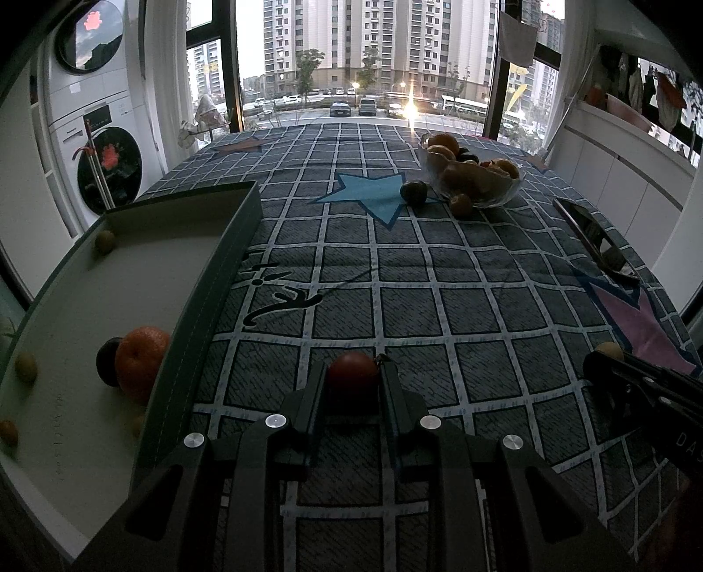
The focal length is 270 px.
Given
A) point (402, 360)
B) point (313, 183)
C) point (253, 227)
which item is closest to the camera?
point (402, 360)

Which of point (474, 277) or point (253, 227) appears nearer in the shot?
point (474, 277)

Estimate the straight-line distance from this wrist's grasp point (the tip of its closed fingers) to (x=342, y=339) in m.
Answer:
0.02

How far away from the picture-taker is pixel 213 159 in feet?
1.25

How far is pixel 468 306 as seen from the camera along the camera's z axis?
16.1cm

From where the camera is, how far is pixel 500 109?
131.1 centimetres

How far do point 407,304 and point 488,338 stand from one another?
5.4 centimetres

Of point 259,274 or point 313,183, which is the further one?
point 313,183

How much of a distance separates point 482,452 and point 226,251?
0.542 feet

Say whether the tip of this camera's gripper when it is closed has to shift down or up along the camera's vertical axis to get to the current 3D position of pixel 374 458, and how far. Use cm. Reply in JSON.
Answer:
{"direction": "down", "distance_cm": 3.3}

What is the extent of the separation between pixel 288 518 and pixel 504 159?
0.33m

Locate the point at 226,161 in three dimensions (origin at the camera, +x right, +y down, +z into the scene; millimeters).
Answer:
(-205, -224, 363)

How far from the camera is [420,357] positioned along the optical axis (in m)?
0.14

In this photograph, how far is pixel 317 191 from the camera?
0.27 meters

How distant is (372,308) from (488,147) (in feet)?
1.78

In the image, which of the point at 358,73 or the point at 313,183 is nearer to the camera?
the point at 313,183

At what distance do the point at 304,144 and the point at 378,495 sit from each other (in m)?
0.48

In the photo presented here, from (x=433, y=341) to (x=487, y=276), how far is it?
2.94 inches

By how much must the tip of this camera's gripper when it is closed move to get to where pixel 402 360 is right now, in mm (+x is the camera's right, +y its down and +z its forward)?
(25, -4, 5)

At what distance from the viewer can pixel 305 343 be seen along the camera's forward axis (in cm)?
14.0

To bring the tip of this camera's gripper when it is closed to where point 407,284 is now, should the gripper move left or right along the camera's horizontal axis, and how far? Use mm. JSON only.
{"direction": "right", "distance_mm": 35}

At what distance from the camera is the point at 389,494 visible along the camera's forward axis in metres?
0.09

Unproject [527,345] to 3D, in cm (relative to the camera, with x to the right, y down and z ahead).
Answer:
(10.6, 2.7, 13.9)

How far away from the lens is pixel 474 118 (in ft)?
4.85

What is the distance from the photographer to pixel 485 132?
1464 millimetres

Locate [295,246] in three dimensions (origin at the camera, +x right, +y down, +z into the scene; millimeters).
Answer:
(-44, -40, 197)

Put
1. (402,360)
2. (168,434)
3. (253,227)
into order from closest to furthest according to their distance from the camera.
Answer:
(168,434) → (402,360) → (253,227)
